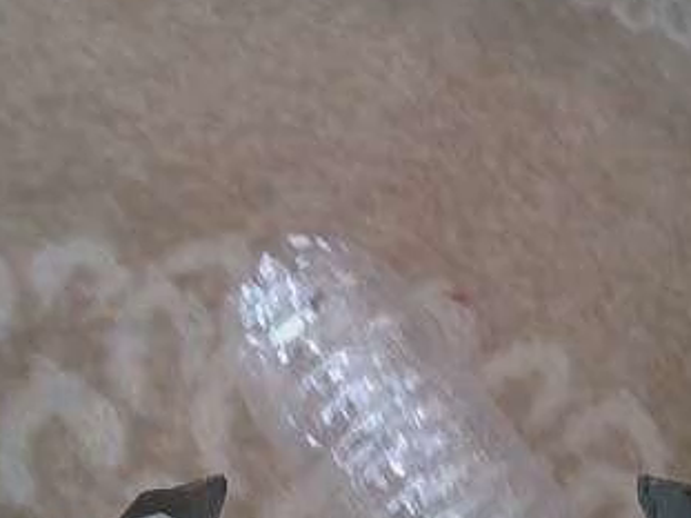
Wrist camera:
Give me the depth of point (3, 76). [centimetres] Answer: 40.5 cm
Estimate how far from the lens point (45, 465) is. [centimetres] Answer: 27.5 cm
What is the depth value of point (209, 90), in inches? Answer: 16.8 in
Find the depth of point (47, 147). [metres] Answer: 0.378 m
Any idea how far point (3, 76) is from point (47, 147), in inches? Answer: 2.1 in
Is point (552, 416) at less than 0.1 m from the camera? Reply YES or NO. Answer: NO
